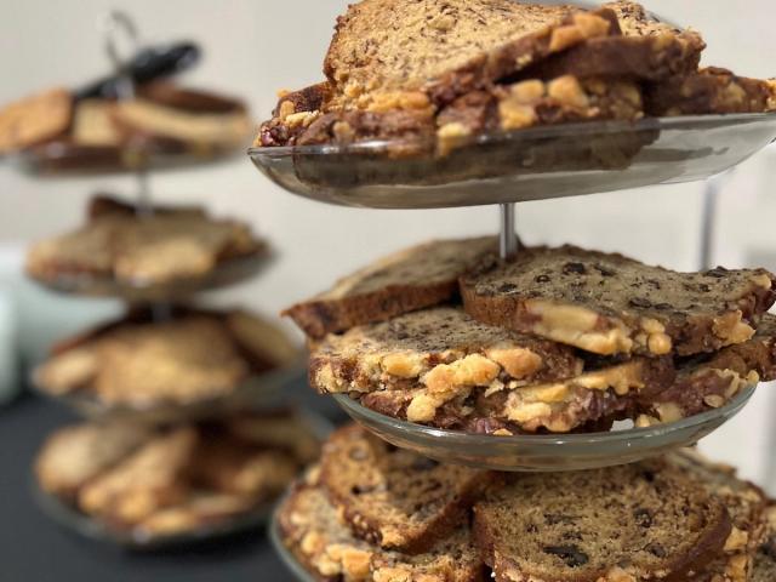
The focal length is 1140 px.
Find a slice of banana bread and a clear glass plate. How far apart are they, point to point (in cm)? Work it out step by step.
Slice of banana bread: pixel (541, 401), depth ≈ 42.4 cm
Clear glass plate: pixel (545, 445), depth ≈ 42.2 cm
Difference across the image ≈ 1.6 cm
Depth difference = 42.4 - 42.2 = 0.2 cm
Distance = √(difference across the image² + depth difference²) = √(1.6² + 0.2²) = 1.6 cm
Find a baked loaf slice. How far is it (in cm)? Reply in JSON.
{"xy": [435, 360], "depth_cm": 44.3}
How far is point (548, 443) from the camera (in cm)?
42.1
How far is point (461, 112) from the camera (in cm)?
39.5
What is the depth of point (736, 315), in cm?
43.5
